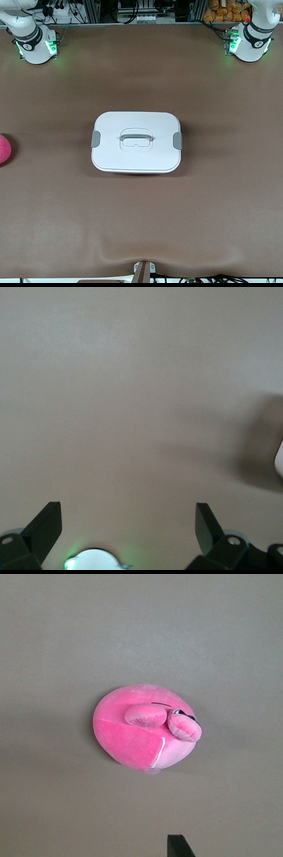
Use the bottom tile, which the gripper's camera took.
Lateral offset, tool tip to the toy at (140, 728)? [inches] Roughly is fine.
right by 3 inches
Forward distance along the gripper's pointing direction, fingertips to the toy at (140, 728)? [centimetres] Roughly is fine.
approximately 34 centimetres
